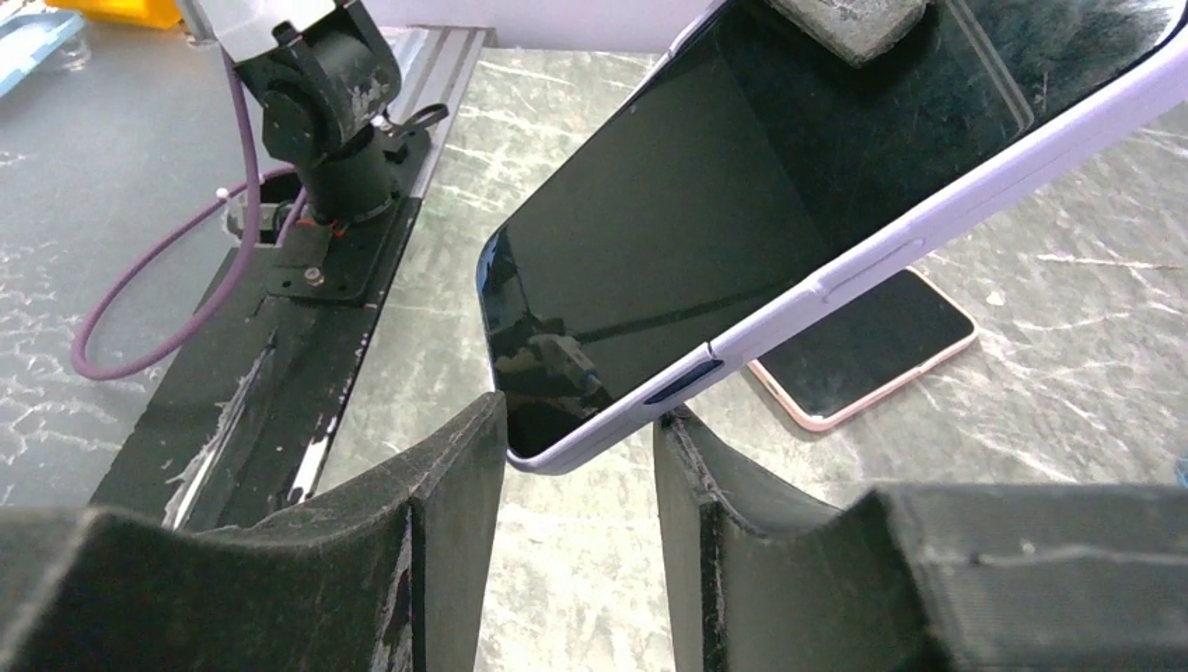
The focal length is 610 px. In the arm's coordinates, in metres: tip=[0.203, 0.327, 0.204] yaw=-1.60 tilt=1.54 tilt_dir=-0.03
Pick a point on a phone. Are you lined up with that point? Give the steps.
Phone: pixel (876, 343)
Where the gripper would land if it went straight down: (581, 409)
Error right in the picture ≈ 0.182 m
Error up in the picture ≈ 0.161 m
Picture right, in the arm's axes = (cos(yaw), sin(yaw)) = (cos(-1.60), sin(-1.60)) = (-0.029, -1.000)
Picture up, in the arm's axes = (-sin(yaw), cos(yaw)) = (1.000, -0.029)
Move = error right × picture right + error up × picture up = 0.182 × (-0.029, -1.000) + 0.161 × (1.000, -0.029) = (0.156, -0.187) m
Goal = tip + move = (0.203, 0.327) + (0.156, -0.187) = (0.359, 0.140) m
Distance to move = √(0.156² + (-0.187)²) = 0.244 m
Lined up (within 0.02 m)? 0.244 ≥ 0.02, so no
